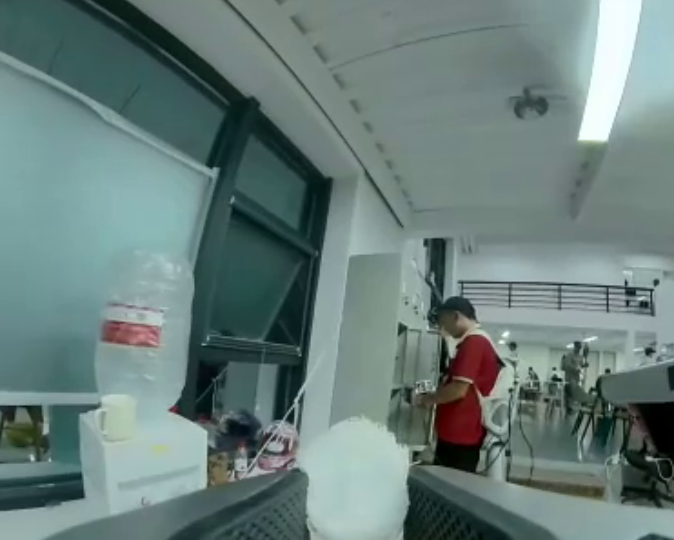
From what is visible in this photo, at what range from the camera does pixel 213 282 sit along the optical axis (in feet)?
4.383

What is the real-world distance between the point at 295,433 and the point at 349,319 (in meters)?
0.851

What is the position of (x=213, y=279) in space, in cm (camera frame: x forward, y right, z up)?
(133.8, -62.0, -2.8)

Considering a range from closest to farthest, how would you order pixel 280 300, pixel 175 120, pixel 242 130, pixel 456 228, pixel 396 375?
pixel 175 120, pixel 242 130, pixel 396 375, pixel 280 300, pixel 456 228

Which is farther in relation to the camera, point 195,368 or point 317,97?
point 317,97

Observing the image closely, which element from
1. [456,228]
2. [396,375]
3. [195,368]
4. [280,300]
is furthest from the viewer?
[456,228]

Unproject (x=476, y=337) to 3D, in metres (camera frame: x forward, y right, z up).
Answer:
(1.275, 0.718, -0.320)

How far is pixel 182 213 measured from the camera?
1325mm

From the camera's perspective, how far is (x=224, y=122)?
164.9 centimetres

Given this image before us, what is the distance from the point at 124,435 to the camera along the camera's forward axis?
1.526 ft

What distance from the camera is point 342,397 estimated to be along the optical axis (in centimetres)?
169.3

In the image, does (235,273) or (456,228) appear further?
(456,228)

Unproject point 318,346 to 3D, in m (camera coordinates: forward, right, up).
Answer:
(1.906, -0.133, -0.541)

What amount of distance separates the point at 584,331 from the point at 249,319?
913.5 cm

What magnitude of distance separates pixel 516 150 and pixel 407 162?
0.939 metres

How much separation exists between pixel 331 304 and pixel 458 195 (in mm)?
1883

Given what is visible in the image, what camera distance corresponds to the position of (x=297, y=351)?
188.5 cm

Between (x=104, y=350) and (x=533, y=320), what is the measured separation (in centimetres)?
915.7

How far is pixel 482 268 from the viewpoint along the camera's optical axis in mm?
7891

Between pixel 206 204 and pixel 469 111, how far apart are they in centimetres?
184.1

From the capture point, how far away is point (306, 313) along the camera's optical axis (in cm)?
199.9

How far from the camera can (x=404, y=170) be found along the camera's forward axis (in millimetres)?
2621
